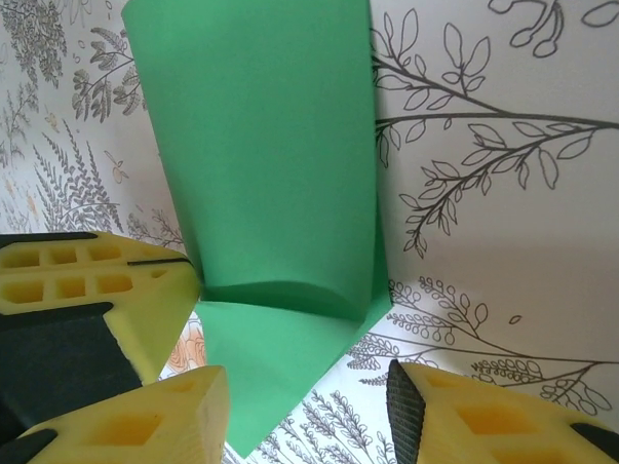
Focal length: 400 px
the spot at (402, 277) depth from viewpoint	98 millimeters.
measured depth of the spot at (543, 330)	80 millimeters.
measured depth of the sheet at (273, 157)	111 millimeters.
nearer of the spot at (606, 350) and the spot at (282, 297)	The spot at (606, 350).
distance camera to the spot at (70, 94)	197 millimeters.
the spot at (269, 171) depth from viewpoint	113 millimeters.
camera-to-spot at (565, 263) distance	73 millimeters.
